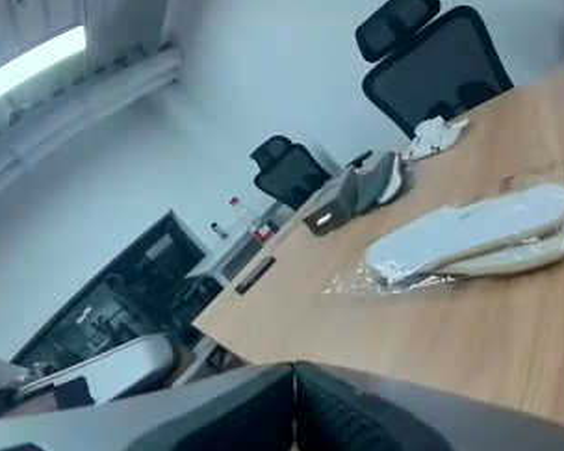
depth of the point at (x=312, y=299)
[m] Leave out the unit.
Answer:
0.49
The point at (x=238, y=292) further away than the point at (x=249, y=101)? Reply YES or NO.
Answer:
NO.
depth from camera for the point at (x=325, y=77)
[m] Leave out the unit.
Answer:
1.72
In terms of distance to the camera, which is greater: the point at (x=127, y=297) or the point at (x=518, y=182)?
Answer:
point at (x=127, y=297)
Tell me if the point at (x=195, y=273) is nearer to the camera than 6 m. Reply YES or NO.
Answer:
YES.
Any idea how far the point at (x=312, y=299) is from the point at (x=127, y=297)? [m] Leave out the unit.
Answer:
2.20
